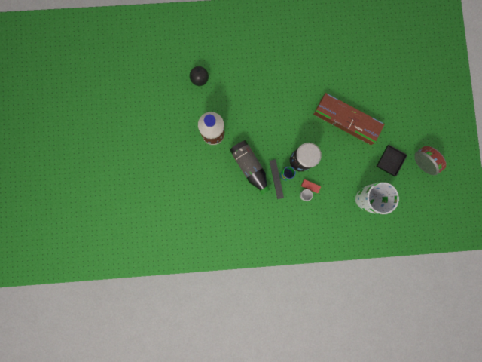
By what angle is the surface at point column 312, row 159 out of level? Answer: Roughly 1°.
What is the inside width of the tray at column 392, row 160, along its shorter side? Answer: Roughly 5.9 centimeters.
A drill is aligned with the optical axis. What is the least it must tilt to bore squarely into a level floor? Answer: Roughly 4°.
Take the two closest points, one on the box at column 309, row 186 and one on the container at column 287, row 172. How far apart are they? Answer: Roughly 3.5 centimeters.
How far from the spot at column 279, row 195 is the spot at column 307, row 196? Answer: Roughly 8.5 centimeters.
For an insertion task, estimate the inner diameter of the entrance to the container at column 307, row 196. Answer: Roughly 3.0 centimeters.
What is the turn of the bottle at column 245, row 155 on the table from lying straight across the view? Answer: Roughly 59°.
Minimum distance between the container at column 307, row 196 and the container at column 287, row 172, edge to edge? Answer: Roughly 4.8 centimeters.
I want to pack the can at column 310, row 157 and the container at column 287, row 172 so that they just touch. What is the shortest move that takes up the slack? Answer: Roughly 0.9 centimeters.
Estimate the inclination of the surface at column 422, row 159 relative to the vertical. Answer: Roughly 0°.
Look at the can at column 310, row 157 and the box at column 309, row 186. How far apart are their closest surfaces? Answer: Roughly 2.4 centimeters.
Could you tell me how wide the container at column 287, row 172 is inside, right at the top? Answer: Roughly 3.1 centimeters.
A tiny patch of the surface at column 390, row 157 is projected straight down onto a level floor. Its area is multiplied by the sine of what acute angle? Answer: Roughly 90°.
